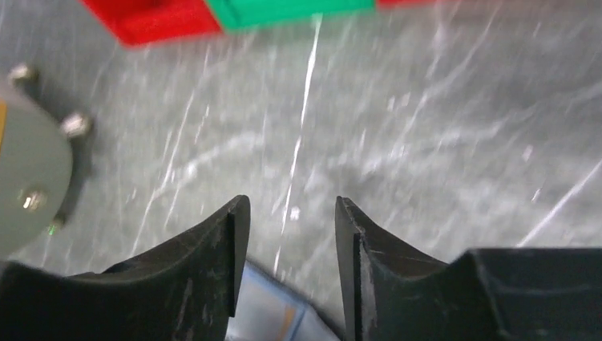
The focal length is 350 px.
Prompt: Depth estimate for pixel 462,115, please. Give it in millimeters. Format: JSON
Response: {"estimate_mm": 232}

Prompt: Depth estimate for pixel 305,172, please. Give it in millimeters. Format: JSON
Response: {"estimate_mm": 292}

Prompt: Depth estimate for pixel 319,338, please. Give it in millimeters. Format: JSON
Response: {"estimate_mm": 307}

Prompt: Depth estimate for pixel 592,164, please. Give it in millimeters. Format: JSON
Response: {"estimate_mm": 203}

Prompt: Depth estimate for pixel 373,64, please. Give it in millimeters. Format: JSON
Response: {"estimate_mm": 255}

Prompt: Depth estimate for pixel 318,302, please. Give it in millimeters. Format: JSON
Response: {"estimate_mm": 303}

